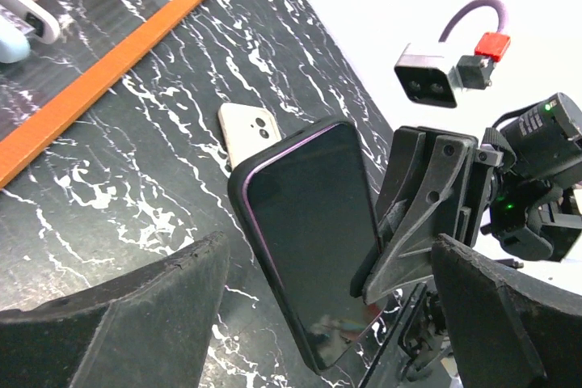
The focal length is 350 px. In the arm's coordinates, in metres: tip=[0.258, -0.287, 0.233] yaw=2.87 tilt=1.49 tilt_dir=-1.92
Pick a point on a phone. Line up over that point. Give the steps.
Phone: at (309, 234)
Where the gripper would land: (289, 258)
Offset right in the picture: about 0.007 m
Offset up in the picture: about 0.012 m
Picture right, in the arm's axes = (cos(yaw), sin(yaw)) = (cos(2.87), sin(2.87)) = (-0.963, 0.268)
Picture up, in the arm's axes = (-sin(yaw), cos(yaw)) = (-0.268, -0.963)
Move = offset right * picture right + offset up * picture up = 0.007 * (-0.963, 0.268) + 0.012 * (-0.268, -0.963) = (-0.010, -0.010) m
New position = tip + move = (0.258, -0.287) + (-0.010, -0.010) = (0.248, -0.297) m
Distance to move = sqrt((-0.010)^2 + (-0.010)^2) = 0.014 m
Lined up to begin with (within 0.02 m)? 0.014 < 0.02, so yes
